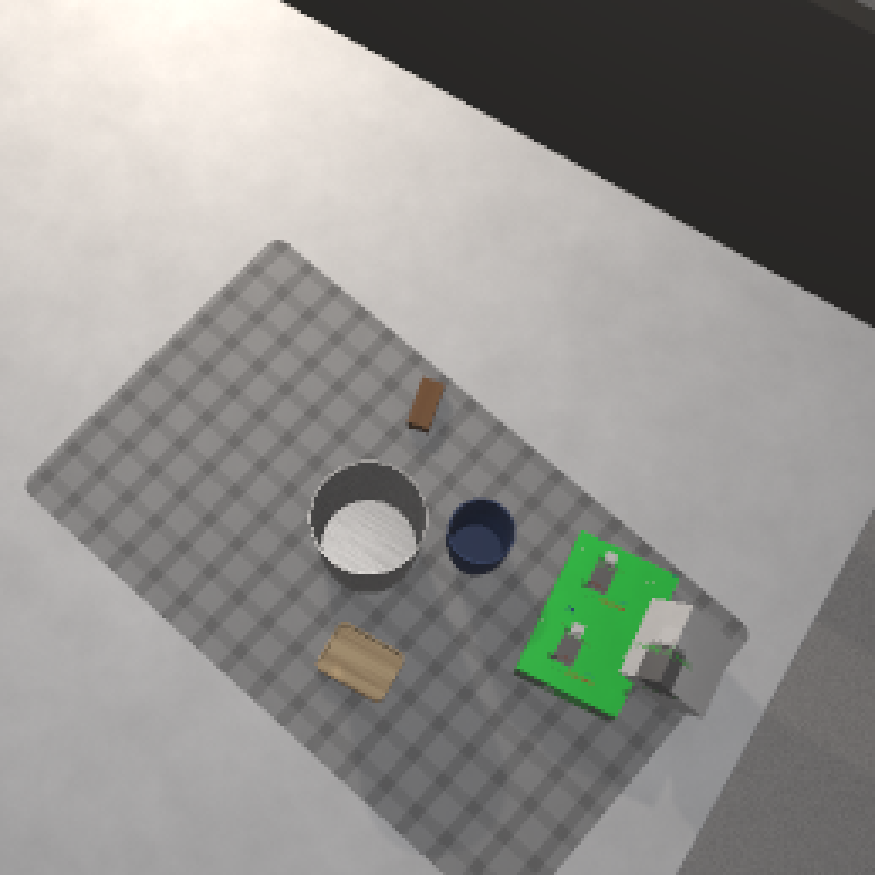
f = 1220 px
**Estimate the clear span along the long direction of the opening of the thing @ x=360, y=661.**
Around 2.5 inches

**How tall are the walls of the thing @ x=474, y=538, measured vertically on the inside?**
Around 2.5 inches

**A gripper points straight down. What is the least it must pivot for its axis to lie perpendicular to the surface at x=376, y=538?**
Around 0 degrees

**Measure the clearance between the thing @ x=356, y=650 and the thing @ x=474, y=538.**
Around 3.6 inches

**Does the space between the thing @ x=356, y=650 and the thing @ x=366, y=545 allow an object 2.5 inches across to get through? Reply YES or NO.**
NO

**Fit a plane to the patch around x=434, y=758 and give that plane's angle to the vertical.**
Around 90 degrees

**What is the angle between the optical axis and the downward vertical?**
Around 20 degrees

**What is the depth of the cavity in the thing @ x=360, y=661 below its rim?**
Around 0.4 inches

